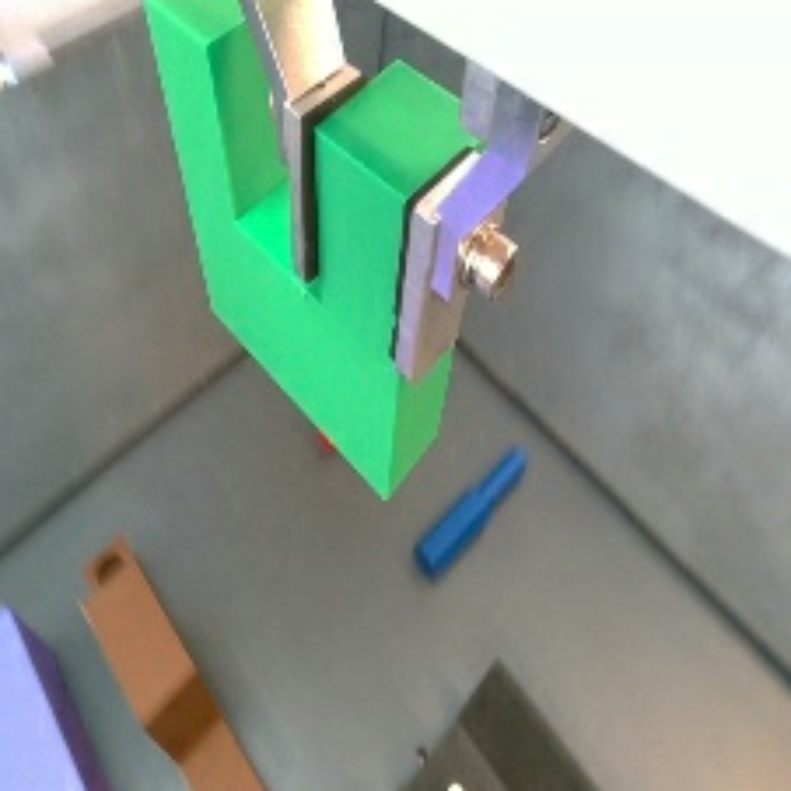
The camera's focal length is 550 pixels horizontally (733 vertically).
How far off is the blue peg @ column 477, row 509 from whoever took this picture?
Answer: Roughly 38.2 centimetres.
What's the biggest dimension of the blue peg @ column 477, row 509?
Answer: Roughly 10.4 centimetres.
